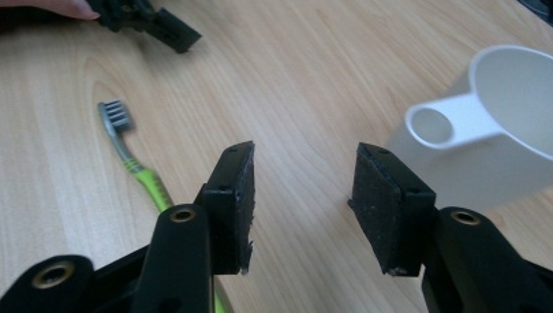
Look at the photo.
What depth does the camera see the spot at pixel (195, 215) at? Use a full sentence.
The spot at pixel (195, 215) appears at a camera distance of 0.070m.
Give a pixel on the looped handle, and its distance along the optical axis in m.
(496, 137), 0.133m
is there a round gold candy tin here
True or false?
False.
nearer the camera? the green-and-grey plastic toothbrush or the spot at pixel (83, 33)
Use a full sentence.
Looking at the green-and-grey plastic toothbrush and the spot at pixel (83, 33), the camera sits closer to the green-and-grey plastic toothbrush.
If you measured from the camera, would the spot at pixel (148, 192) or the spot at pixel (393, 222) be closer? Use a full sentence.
Measured from the camera, the closer of the spot at pixel (148, 192) and the spot at pixel (393, 222) is the spot at pixel (393, 222).
